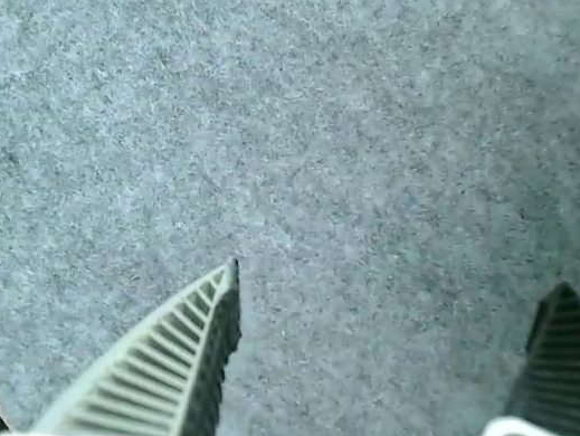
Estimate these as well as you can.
Is it the case that the surface at (84, 401) lies farther from the camera than the surface at (164, 70)? Return a boolean.
Answer:
false
Given 30 cm, is the surface at (368, 265) nearer the camera than that? Return a boolean.
Answer:
true
Say the depth of the surface at (29, 210).
Answer:
approximately 21.8 cm
In the actual world, the surface at (391, 159) is how far from the surface at (258, 291)?
Answer:
approximately 7.9 cm
